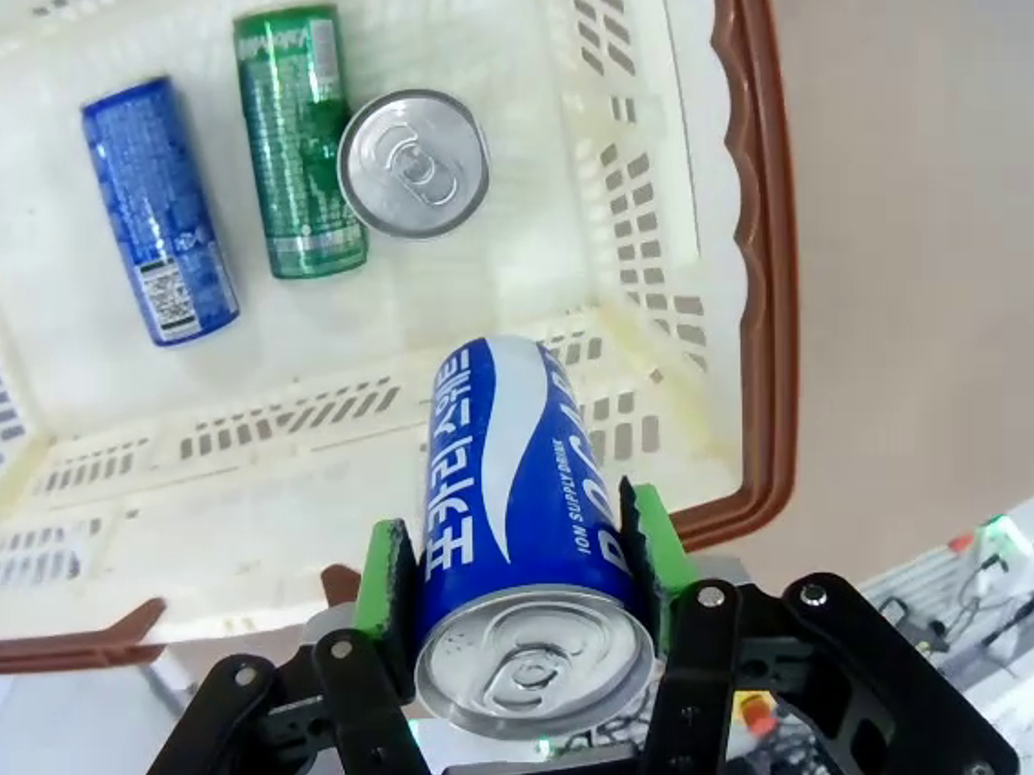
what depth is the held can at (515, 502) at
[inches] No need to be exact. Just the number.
5
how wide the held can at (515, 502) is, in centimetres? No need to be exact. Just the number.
4
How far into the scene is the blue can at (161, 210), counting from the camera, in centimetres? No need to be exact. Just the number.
28
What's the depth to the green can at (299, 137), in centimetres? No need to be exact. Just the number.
28
